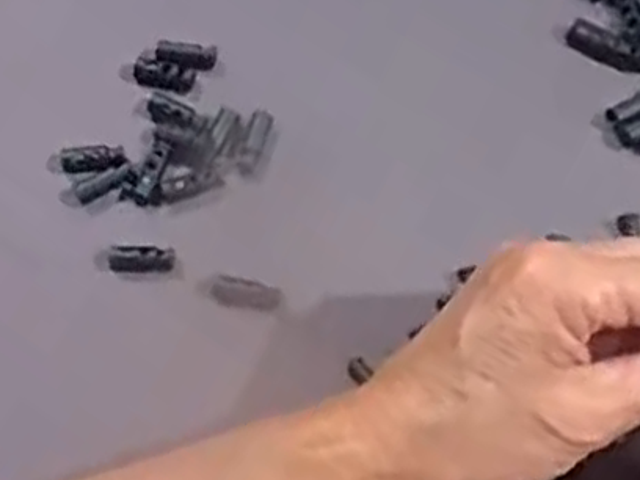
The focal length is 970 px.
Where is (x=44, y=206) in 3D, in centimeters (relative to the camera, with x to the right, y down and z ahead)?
(-15.4, -1.9, 53.8)

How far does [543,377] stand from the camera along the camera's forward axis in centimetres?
27.9

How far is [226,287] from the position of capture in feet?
1.199

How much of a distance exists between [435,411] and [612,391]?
5.1 cm

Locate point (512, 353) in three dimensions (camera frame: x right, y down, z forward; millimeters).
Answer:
(54, 33, 279)

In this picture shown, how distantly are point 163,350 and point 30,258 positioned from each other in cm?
11.6

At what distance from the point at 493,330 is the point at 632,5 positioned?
19.3 centimetres

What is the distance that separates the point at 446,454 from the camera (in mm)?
277

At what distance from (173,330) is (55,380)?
0.084 m

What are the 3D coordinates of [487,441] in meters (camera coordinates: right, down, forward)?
(0.047, 0.058, 0.278)

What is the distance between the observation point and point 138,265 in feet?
1.197

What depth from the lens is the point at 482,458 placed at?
27.8 cm

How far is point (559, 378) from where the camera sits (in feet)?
0.919

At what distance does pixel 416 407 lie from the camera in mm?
281

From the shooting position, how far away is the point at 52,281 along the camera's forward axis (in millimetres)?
556

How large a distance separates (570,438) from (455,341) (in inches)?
1.66

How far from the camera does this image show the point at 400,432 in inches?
10.98
